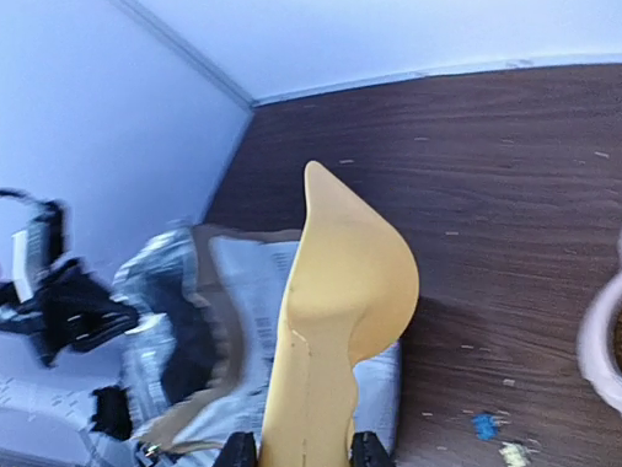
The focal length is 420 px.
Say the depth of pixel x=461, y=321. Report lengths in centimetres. 46.7
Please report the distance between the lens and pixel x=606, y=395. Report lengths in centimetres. 30.3
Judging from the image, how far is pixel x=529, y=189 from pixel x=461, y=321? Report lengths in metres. 0.187
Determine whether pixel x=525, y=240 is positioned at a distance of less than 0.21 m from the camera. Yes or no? no
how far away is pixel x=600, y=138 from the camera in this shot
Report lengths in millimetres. 438
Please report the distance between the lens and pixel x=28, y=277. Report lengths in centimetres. 30.4
